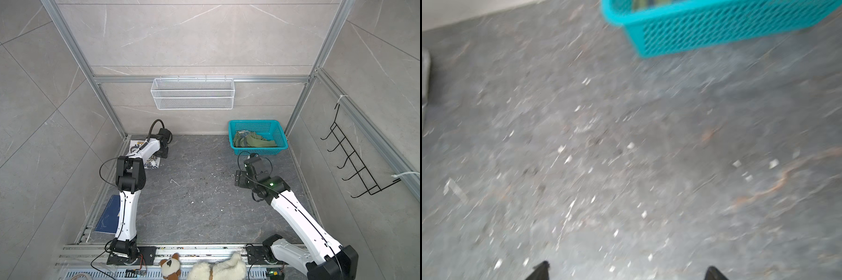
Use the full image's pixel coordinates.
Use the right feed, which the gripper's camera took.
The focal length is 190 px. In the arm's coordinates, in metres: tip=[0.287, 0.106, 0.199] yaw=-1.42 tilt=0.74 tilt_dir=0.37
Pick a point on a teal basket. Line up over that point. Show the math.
Teal basket: pixel (719, 28)
Where the gripper would land: (651, 237)
Gap right in the image ≈ 0.110 m
Gap up in the image ≈ 0.275 m
Image right, in the arm's axes = (cos(yaw), sin(yaw)) = (cos(-1.42), sin(-1.42)) = (0.150, -0.989)
Image up, in the arm's axes = (-sin(yaw), cos(yaw)) = (0.989, 0.150)
Move = gap right * image right + gap up * image up = 0.110 * (0.150, -0.989) + 0.275 * (0.989, 0.150) = (0.288, -0.068) m
New position = tip + move = (0.287, 0.106) + (0.288, -0.068) = (0.575, 0.038) m
Length of the move = sqrt(0.288^2 + (-0.068)^2) = 0.296 m
Lined up before the move (within 0.02 m)? 0.296 >= 0.02, so no
